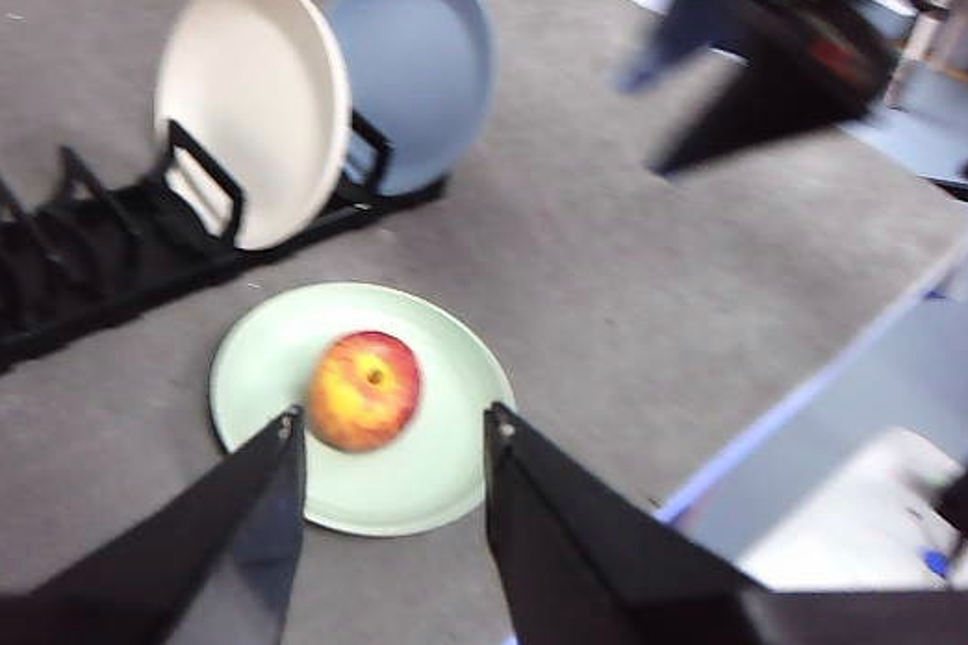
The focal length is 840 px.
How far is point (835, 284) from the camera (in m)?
0.763
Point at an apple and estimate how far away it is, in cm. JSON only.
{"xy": [364, 395], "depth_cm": 50.3}
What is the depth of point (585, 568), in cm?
8.5
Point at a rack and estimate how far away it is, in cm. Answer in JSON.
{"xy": [125, 247], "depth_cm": 56.3}
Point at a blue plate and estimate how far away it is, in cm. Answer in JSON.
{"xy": [412, 30], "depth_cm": 72.5}
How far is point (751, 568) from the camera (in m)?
0.551
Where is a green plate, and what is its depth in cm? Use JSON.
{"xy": [412, 484], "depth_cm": 53.3}
